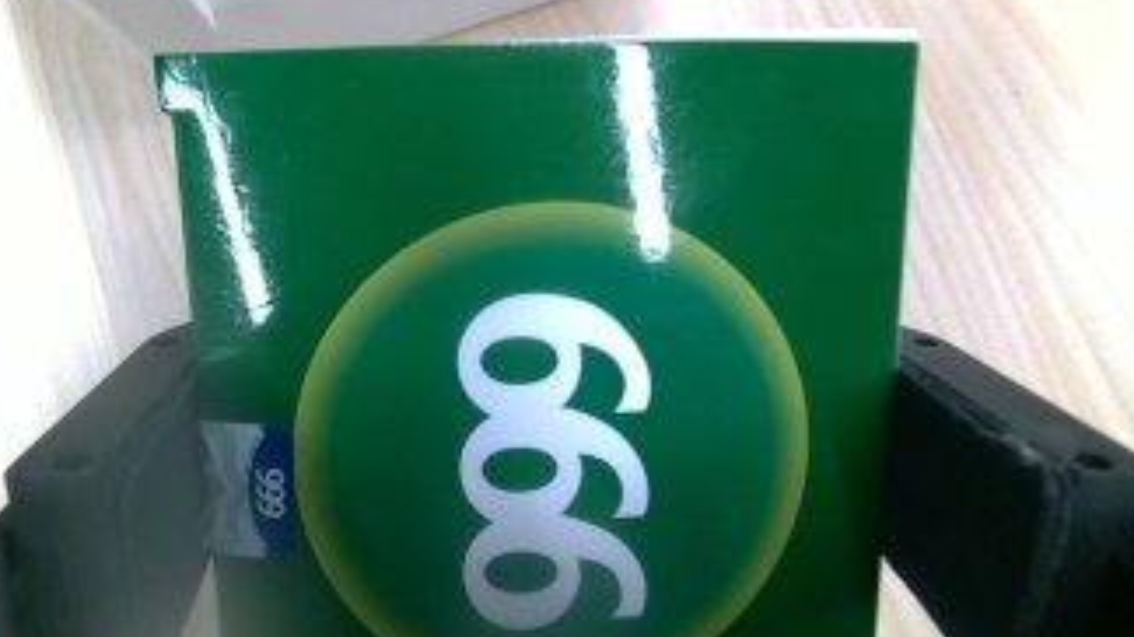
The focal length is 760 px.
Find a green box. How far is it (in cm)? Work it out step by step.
Position in the image: (544, 246)
Edges: (201, 389), (890, 381)
Size in pixels = √((890 - 201)² + (389 - 381)²) = 689 px
Real size ≈ 7.3 cm
Depth = focal length × real size / size in pixels = 760 × 7.3 / 689 = 8.1 cm
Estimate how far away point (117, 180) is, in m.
0.24
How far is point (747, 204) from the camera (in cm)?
7.5
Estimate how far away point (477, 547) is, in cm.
8.1
